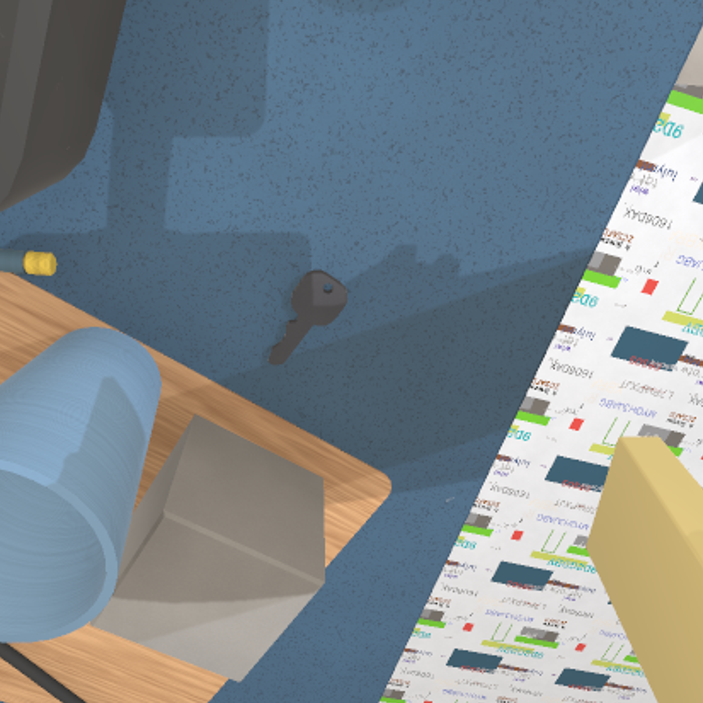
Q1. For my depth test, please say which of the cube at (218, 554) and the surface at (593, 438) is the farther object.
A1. the surface at (593, 438)

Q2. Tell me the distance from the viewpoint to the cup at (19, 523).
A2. 20.2 centimeters

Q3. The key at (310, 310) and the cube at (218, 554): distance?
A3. 9.4 centimeters

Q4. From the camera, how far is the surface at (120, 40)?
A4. 19.8 centimeters

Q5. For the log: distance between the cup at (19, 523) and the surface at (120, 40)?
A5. 16.0 centimeters

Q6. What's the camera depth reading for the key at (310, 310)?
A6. 23.7 centimeters

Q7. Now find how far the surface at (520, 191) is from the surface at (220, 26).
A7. 11.4 centimeters

